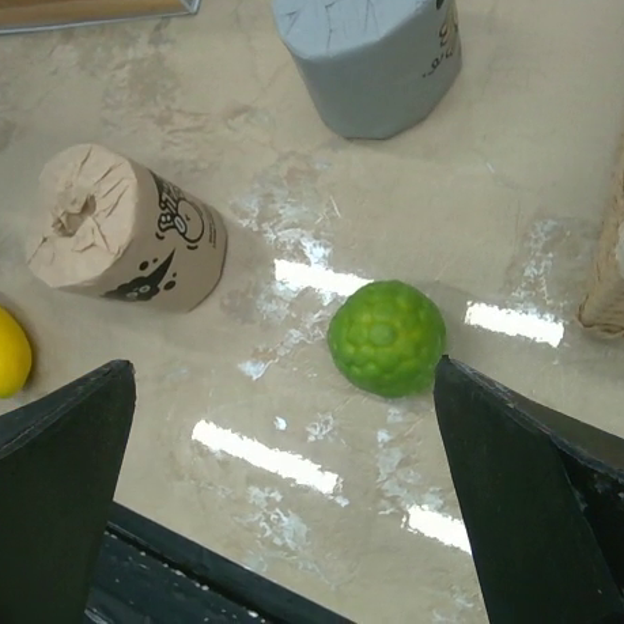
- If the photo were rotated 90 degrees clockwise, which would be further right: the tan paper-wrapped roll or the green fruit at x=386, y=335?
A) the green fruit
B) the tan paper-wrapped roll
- B
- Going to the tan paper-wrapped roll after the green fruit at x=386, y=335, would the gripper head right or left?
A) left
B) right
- A
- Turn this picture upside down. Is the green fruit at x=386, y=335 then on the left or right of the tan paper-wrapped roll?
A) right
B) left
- B
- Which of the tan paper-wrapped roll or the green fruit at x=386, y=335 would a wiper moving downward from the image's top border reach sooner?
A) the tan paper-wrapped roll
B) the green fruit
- A
